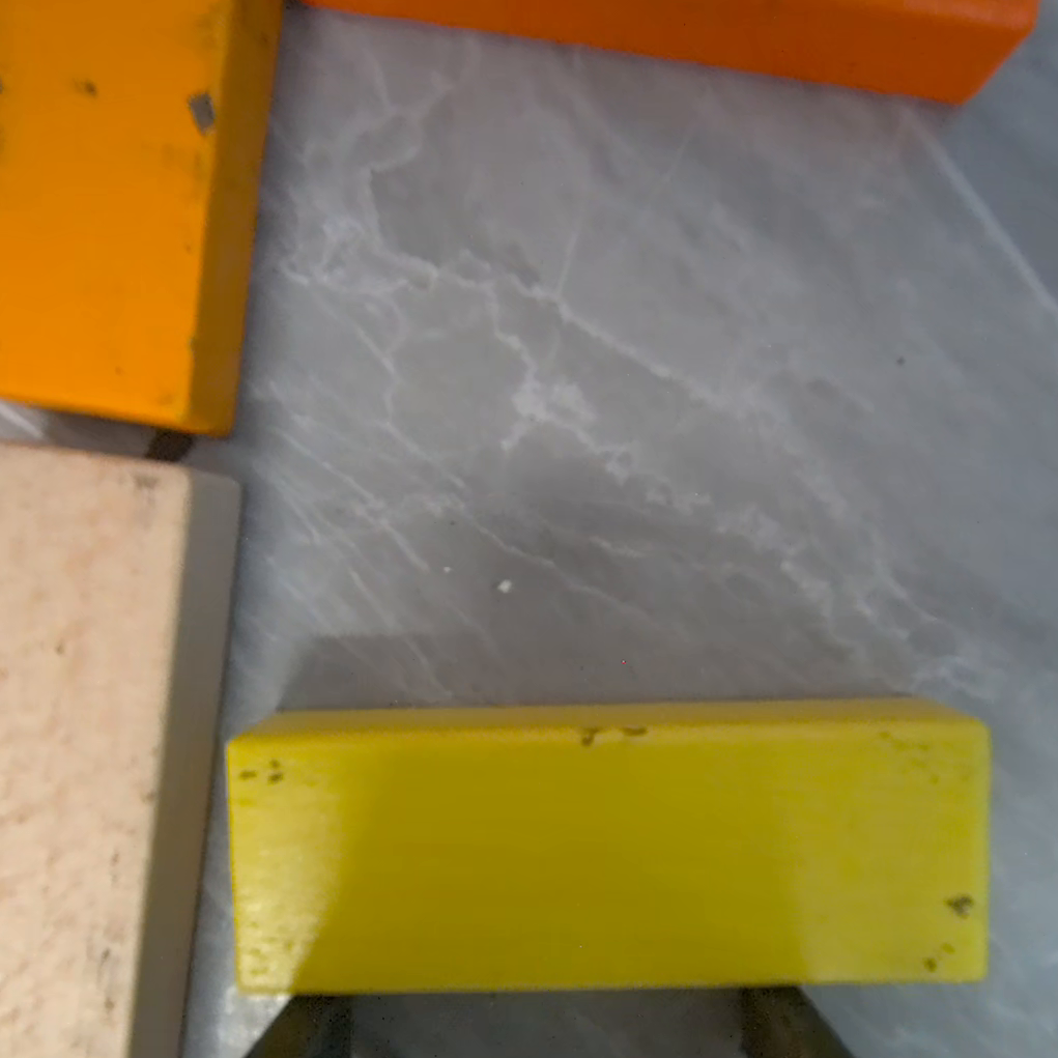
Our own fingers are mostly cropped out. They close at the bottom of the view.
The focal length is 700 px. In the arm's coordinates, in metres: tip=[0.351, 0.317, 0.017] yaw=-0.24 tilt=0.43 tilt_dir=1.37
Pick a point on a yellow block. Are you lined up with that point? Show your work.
Yellow block: pixel (610, 847)
Where the gripper would land: (556, 980)
Gap right in the image ~ 0.006 m
Gap up in the image ~ 0.025 m
Image right, in the arm's axes = (cos(yaw), sin(yaw)) = (cos(-0.24), sin(-0.24)) = (0.971, -0.238)
Image up, in the arm's axes = (-sin(yaw), cos(yaw)) = (0.238, 0.971)
Move = gap right * image right + gap up * image up = 0.006 * (0.971, -0.238) + 0.025 * (0.238, 0.971) = (0.012, 0.023) m
Goal = tip + move = (0.351, 0.317) + (0.012, 0.023) = (0.363, 0.340) m
Length of the move = sqrt(0.012**2 + 0.023**2) = 0.026 m
Lined up (within 0.02 m)? 0.026 >= 0.02, so no
